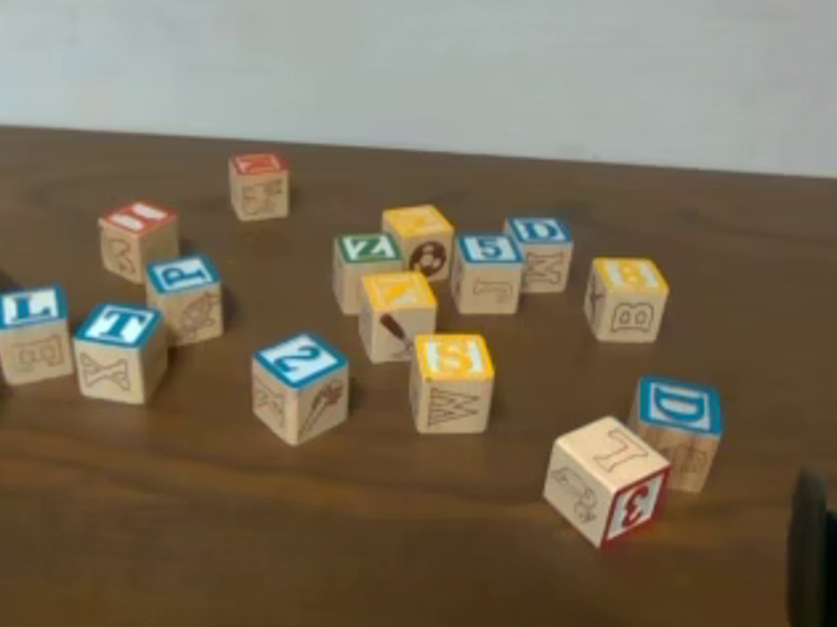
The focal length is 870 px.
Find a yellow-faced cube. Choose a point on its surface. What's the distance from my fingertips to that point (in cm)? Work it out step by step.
Where the fingertips would meet: at (348, 605), depth ≈ 9.5 cm
Yellow-faced cube: at (628, 282), depth ≈ 40.7 cm
Forward = object depth - fingertip depth = 40.7 - 9.5 = 31.2 cm
Right of the fingertips ≈ 13.1 cm
Down from the fingertips ≈ -3.8 cm
Straight-line distance = sqrt(forward^2 + right^2 + down^2) = sqrt(31.2^2 + 13.1^2 + (-3.8)^2) = 34.1 cm
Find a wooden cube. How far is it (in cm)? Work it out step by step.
Location: (604, 490)
Opposite edges: (563, 435), (649, 522)
Size in the image = sqrt((649 - 563)^2 + (522 - 435)^2) = 122 px
True size ≈ 4.6 cm
Depth = focal length * true size / size in the image = 870 * 4.6 / 122 = 32.8 cm
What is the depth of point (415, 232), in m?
0.442
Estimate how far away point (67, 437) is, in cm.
35.2
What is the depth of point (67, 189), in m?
0.546
